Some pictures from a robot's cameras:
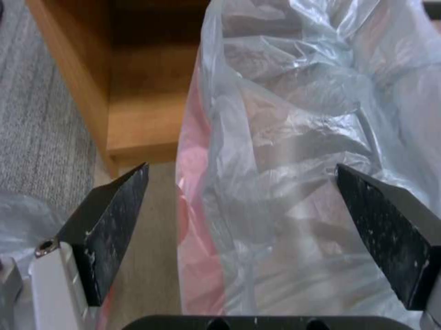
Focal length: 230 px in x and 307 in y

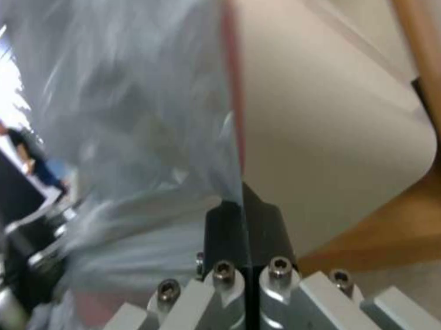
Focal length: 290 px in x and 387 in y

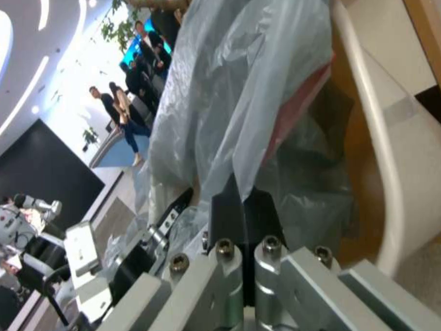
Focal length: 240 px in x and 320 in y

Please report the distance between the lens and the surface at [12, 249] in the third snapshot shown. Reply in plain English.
The camera sees the surface at [12, 249] in the third snapshot shown at a depth of 211.7 centimetres.

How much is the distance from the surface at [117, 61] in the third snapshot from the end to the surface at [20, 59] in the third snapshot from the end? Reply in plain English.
Straight-line distance, the surface at [117, 61] in the third snapshot from the end to the surface at [20, 59] in the third snapshot from the end: 26.5 centimetres.

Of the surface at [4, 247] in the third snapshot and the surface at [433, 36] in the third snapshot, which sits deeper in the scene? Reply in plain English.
Between the surface at [4, 247] in the third snapshot and the surface at [433, 36] in the third snapshot, the object deeper in the scene is the surface at [4, 247] in the third snapshot.

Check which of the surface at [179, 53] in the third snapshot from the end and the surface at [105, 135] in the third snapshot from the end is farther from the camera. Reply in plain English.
Depth comparison of the surface at [179, 53] in the third snapshot from the end and the surface at [105, 135] in the third snapshot from the end: the farther is the surface at [179, 53] in the third snapshot from the end.

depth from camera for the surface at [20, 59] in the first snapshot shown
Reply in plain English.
Looking through the camera, the surface at [20, 59] in the first snapshot shown is about 51.4 centimetres away.

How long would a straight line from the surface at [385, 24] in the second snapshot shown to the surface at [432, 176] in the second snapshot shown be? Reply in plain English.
The distance of the surface at [385, 24] in the second snapshot shown from the surface at [432, 176] in the second snapshot shown is about 28.2 centimetres.

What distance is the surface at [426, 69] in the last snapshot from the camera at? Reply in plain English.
The camera sees the surface at [426, 69] in the last snapshot at a depth of 32.7 centimetres.

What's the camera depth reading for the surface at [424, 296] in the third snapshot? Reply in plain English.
The depth at the surface at [424, 296] in the third snapshot is 44.1 centimetres.

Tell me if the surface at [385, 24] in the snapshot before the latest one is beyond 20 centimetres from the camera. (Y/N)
Y

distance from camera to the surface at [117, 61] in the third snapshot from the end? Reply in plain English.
The depth at the surface at [117, 61] in the third snapshot from the end is 44.5 centimetres.

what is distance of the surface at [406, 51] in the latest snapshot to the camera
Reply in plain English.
The surface at [406, 51] in the latest snapshot lies at roughly 32.1 centimetres from the camera.

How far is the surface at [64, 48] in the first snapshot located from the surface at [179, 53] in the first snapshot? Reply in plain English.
The surface at [64, 48] in the first snapshot and the surface at [179, 53] in the first snapshot are 26.1 centimetres apart.

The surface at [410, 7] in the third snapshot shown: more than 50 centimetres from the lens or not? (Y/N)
N

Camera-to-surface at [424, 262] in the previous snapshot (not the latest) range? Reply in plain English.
The surface at [424, 262] in the previous snapshot (not the latest) lies at roughly 50.4 centimetres from the camera.

